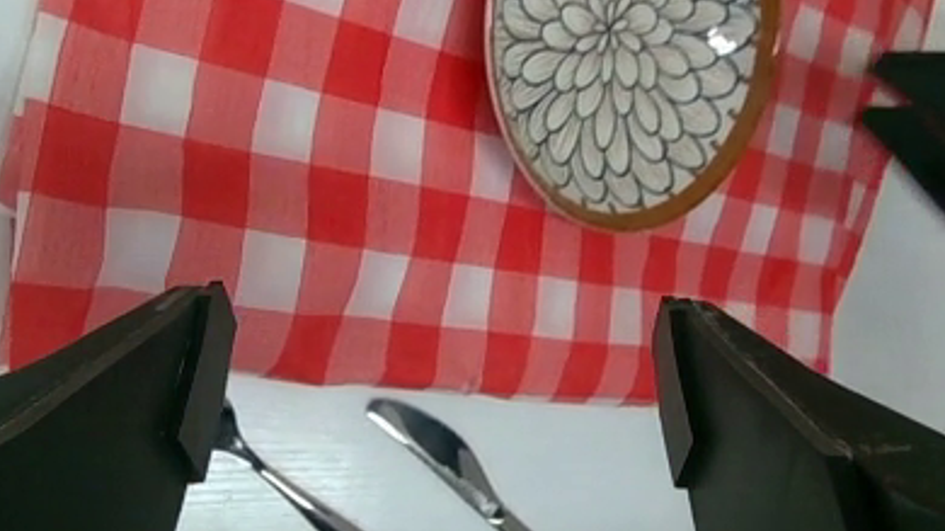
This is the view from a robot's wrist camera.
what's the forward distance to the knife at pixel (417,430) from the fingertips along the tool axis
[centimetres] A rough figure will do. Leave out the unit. 13
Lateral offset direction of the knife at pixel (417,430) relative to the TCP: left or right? left
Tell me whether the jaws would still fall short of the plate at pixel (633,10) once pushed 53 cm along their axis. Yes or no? No
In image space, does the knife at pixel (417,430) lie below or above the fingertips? Below
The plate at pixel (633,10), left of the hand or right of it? right
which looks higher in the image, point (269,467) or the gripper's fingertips The gripper's fingertips
